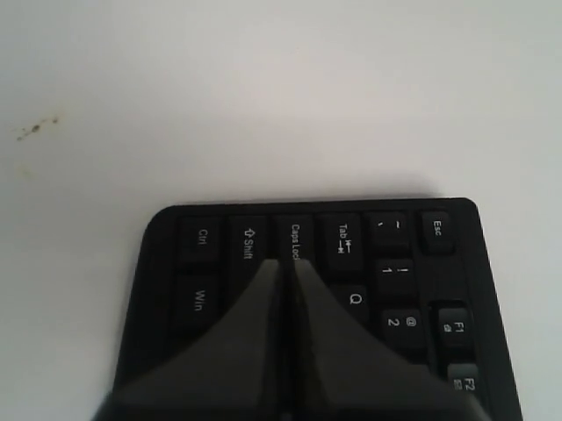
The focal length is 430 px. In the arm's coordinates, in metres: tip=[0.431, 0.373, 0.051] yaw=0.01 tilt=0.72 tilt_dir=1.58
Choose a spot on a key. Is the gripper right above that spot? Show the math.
Key: pixel (340, 227)
Where the gripper would land: (281, 328)
Offset right in the image ~ 0.022 m
Offset up in the image ~ 0.038 m
Image right, in the arm's axes = (cos(yaw), sin(yaw)) = (cos(0.01), sin(0.01)) = (1.000, 0.010)
Image up, in the arm's axes = (-sin(yaw), cos(yaw)) = (-0.010, 1.000)
Move = offset right * image right + offset up * image up = 0.022 * (1.000, 0.010) + 0.038 * (-0.010, 1.000) = (0.022, 0.038) m
New position = tip + move = (0.431, 0.373) + (0.022, 0.038) = (0.453, 0.411) m
Length of the move = sqrt(0.022**2 + 0.038**2) = 0.044 m
Lined up (within 0.02 m)? 0.044 >= 0.02, so no
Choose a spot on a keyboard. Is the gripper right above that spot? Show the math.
Keyboard: pixel (402, 263)
Where the gripper would land: (281, 328)
Offset right in the image ~ 0.046 m
Offset up in the image ~ 0.024 m
Image right, in the arm's axes = (cos(yaw), sin(yaw)) = (cos(0.01), sin(0.01)) = (1.000, 0.010)
Image up, in the arm's axes = (-sin(yaw), cos(yaw)) = (-0.010, 1.000)
Move = offset right * image right + offset up * image up = 0.046 * (1.000, 0.010) + 0.024 * (-0.010, 1.000) = (0.046, 0.024) m
New position = tip + move = (0.431, 0.373) + (0.046, 0.024) = (0.477, 0.397) m
Length of the move = sqrt(0.046**2 + 0.024**2) = 0.052 m
Lined up (within 0.02 m)? 0.052 >= 0.02, so no
